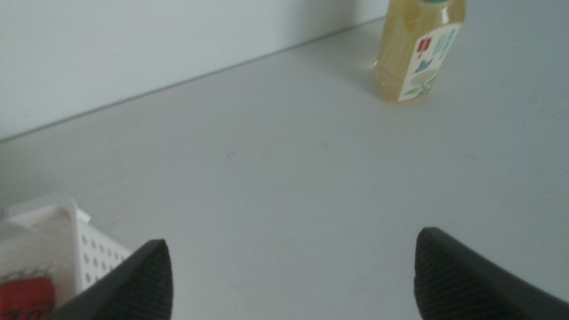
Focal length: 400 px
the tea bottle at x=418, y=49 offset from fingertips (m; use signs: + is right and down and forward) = (+0.12, -0.03, +0.28)
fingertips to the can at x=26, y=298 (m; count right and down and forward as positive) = (-0.23, +0.17, +0.18)
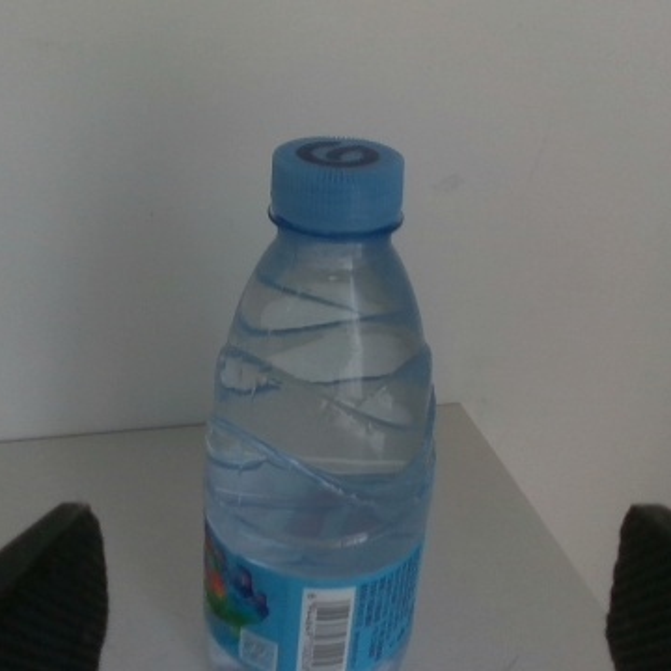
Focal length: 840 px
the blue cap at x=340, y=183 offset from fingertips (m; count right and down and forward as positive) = (+0.00, -0.04, +0.09)
